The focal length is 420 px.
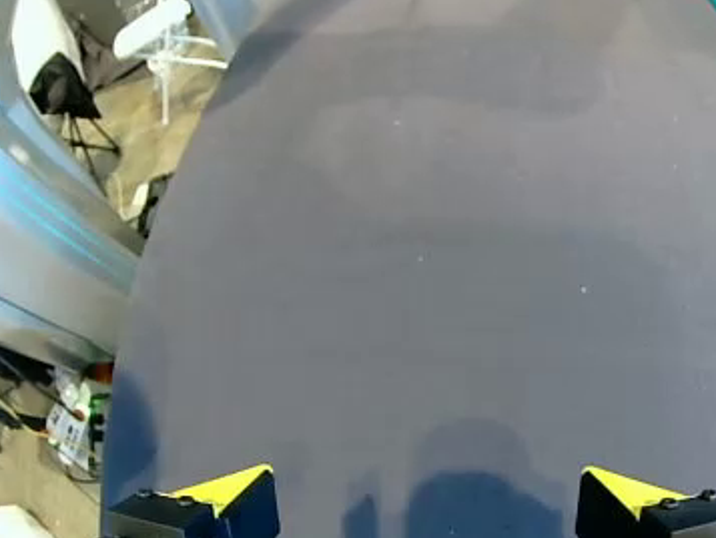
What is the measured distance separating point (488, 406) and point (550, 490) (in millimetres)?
63

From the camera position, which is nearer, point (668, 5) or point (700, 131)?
point (700, 131)

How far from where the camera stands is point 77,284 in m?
0.56

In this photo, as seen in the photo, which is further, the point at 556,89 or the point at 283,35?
the point at 283,35

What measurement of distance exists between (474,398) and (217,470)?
7.04 inches

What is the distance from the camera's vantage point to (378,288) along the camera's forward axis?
280 mm

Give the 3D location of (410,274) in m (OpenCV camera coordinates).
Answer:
(0.034, 0.003, 0.278)

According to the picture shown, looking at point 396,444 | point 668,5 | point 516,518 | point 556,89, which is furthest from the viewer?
point 668,5

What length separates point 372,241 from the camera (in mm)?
297

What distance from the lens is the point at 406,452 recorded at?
22.9 centimetres

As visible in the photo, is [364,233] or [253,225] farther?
[253,225]

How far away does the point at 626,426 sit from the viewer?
0.20 metres

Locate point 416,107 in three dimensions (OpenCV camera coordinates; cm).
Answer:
(4.6, -14.1, 34.7)

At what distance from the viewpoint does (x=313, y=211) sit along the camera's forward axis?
12.70 inches

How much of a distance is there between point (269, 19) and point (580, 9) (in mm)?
393

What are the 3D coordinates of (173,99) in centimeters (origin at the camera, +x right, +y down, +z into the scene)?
(-96.6, -87.8, 190.4)

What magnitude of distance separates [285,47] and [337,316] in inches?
13.74

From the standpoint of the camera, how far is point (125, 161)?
1801 mm

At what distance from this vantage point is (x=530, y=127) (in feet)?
1.01

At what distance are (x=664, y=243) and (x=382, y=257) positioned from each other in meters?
0.20

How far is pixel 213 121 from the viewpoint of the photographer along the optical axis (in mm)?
416

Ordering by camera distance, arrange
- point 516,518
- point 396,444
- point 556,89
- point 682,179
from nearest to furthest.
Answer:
point 516,518
point 396,444
point 682,179
point 556,89

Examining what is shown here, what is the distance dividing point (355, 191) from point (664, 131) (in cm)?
26.8
